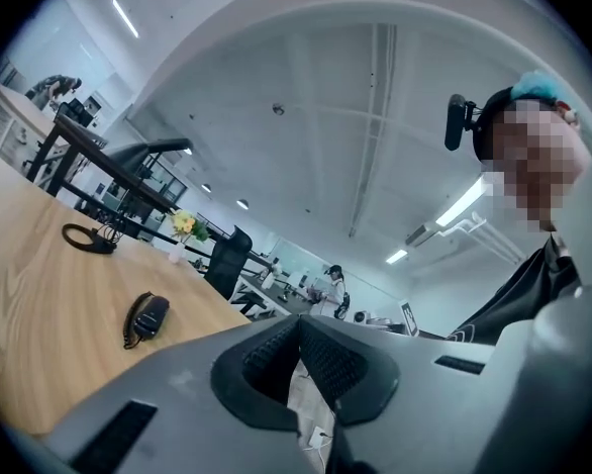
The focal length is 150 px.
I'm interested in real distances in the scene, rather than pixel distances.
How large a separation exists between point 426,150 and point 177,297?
3041 millimetres

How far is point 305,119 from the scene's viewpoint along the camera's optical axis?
2.388 meters

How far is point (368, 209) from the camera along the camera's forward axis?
12.087 ft

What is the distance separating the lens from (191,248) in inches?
43.68

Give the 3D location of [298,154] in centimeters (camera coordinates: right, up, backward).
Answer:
(5.9, 189.1, -324.2)

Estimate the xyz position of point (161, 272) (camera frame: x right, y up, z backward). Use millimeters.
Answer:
(-596, -154, -535)

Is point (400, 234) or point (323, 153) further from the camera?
point (400, 234)

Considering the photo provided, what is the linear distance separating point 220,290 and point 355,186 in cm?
328.7

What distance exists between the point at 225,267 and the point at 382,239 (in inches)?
178.66

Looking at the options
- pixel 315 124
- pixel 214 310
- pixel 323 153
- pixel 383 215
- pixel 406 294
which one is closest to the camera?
pixel 214 310

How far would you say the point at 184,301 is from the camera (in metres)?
0.480

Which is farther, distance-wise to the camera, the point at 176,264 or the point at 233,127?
the point at 233,127

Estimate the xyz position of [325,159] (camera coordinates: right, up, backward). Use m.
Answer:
(0.632, 1.657, -3.022)

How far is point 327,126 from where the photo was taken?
2.343m

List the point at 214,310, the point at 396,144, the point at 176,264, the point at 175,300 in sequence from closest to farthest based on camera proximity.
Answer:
the point at 175,300 → the point at 214,310 → the point at 176,264 → the point at 396,144

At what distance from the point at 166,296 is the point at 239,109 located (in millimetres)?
3758

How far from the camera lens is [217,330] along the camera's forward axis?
45.3 centimetres

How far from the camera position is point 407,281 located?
4.328 metres

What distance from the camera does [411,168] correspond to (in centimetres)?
207.8

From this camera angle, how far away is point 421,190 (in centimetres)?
226.8

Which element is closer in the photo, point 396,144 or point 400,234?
point 396,144

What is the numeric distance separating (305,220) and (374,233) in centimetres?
252.2

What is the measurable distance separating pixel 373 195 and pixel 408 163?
1.174 metres
